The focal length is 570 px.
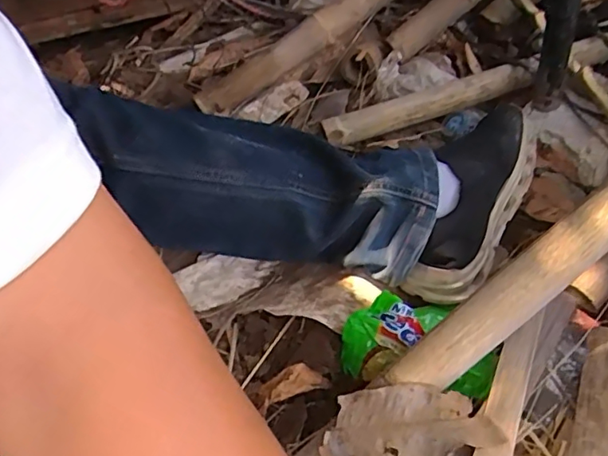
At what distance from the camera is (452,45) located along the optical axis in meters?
0.91

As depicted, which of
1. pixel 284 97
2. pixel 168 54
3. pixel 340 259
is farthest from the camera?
pixel 168 54

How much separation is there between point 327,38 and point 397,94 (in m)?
0.13

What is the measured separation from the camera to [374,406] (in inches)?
16.24

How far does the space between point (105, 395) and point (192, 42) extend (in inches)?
33.06

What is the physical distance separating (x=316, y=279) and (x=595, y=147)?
37.0cm

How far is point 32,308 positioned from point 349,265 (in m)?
0.40

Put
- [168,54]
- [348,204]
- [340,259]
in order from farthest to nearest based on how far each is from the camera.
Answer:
[168,54]
[340,259]
[348,204]

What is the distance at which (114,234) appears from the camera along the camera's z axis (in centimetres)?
20.2

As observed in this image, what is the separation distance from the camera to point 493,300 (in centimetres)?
41.3

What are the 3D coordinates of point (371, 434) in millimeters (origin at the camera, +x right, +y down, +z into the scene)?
(49, 148, 402)

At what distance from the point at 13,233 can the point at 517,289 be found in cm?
34.5

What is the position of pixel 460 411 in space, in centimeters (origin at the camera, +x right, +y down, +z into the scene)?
(11.0, 13.0, 38.9)

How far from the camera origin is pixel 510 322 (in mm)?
415

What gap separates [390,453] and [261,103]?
1.670 feet

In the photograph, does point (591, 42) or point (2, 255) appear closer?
point (2, 255)

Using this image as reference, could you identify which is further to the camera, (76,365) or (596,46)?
(596,46)

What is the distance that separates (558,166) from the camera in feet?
2.22

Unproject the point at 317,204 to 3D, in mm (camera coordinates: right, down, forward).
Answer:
(14, -23, 546)

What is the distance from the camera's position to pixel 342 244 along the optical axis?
564 mm

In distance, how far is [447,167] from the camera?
0.58m

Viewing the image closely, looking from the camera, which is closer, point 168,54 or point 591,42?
point 591,42

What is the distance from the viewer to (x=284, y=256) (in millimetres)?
584
